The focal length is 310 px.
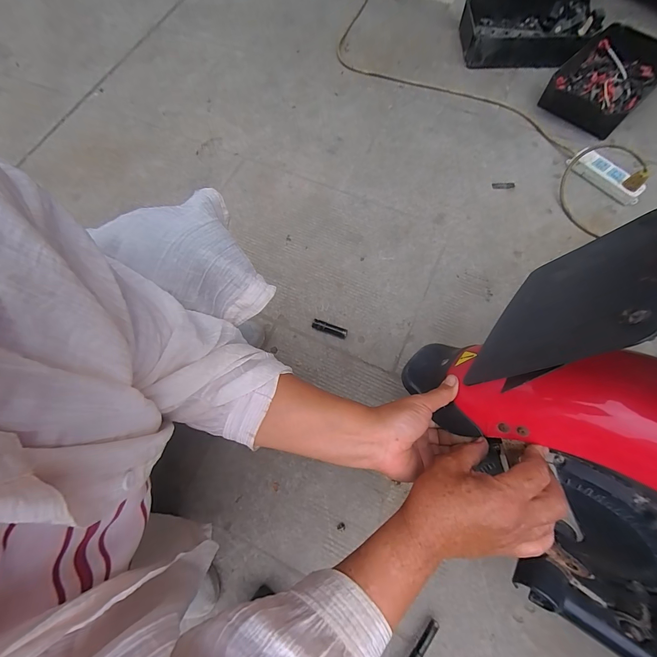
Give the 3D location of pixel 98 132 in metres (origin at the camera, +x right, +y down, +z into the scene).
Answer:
(-0.689, -0.585, 0.934)

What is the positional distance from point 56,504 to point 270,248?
690 mm

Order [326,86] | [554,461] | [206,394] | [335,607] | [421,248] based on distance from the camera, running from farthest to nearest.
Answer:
[326,86] → [421,248] → [554,461] → [206,394] → [335,607]

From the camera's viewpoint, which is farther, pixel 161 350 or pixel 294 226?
pixel 294 226

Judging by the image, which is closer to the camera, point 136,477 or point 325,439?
point 136,477

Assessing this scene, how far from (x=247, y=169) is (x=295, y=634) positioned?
944 millimetres

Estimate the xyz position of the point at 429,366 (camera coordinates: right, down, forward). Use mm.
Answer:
(134, 50, 414)

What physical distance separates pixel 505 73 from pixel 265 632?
4.643ft

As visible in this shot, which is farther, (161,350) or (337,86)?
(337,86)

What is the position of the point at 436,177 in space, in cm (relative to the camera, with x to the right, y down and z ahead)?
(28.9, -40.4, 83.5)

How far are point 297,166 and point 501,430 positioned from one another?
827mm

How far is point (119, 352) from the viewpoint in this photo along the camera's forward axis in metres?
0.180

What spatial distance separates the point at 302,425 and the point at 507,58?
1288mm

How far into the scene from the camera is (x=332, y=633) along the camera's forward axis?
0.223m

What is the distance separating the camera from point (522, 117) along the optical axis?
0.909 metres

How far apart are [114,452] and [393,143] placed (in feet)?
3.162

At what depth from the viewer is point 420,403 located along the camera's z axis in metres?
0.326

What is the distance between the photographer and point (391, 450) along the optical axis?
11.98 inches

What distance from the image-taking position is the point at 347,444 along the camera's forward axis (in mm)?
301

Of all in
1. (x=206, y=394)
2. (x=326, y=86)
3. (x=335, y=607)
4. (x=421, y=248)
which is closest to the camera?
(x=335, y=607)

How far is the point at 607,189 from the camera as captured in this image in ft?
2.634

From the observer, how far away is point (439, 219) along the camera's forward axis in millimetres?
787

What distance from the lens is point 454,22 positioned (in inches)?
43.71
